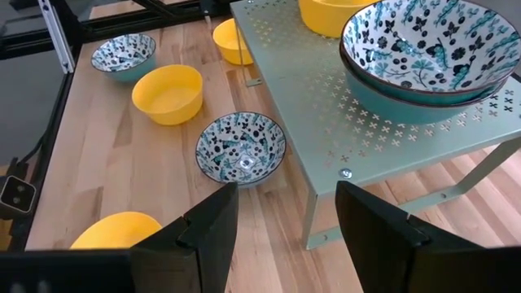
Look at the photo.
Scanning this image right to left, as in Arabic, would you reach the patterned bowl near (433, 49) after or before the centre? before
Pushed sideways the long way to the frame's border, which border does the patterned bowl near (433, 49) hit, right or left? left
